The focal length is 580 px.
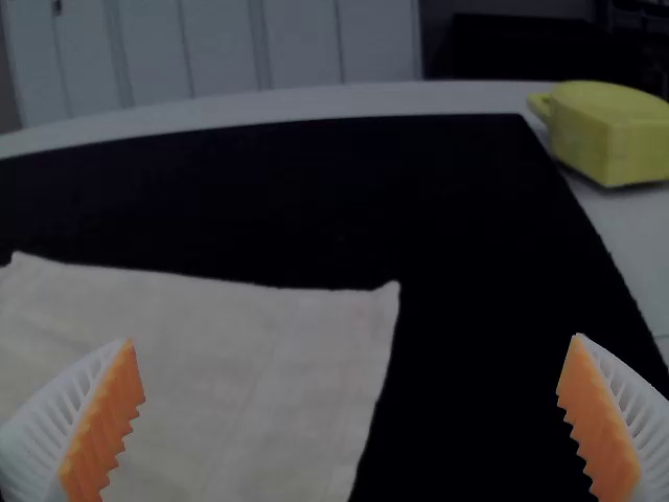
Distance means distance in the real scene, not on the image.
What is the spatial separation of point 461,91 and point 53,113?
374.1 centimetres

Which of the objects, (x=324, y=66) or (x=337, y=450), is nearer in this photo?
(x=337, y=450)

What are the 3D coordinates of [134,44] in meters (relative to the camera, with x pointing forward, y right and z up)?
(3.442, -1.416, 1.480)

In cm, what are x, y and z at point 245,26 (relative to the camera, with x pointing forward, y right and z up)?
(335.7, -61.7, 149.3)

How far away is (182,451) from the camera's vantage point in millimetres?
329

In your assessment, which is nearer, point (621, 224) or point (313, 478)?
point (313, 478)

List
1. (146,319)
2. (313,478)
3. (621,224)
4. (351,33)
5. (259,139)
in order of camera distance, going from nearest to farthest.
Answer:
1. (313,478)
2. (146,319)
3. (621,224)
4. (259,139)
5. (351,33)

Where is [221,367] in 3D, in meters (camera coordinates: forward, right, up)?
(0.396, -0.086, -0.075)

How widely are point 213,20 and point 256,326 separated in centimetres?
339.8

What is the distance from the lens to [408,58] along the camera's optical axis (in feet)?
11.156

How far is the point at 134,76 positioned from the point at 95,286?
3.564 m

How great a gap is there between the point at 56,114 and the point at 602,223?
13.667 feet

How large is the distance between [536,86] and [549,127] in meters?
0.426

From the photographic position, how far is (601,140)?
591 mm

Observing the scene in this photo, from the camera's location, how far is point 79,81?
360.2 cm

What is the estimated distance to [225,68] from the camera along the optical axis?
3.530 metres

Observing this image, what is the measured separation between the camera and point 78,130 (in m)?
1.037

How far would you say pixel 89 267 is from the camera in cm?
52.8

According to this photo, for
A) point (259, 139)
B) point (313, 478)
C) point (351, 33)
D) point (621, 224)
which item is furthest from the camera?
point (351, 33)

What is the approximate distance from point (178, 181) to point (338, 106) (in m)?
0.379

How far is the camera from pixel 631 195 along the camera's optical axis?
622 millimetres

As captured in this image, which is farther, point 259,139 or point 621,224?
point 259,139

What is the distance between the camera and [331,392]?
370 mm
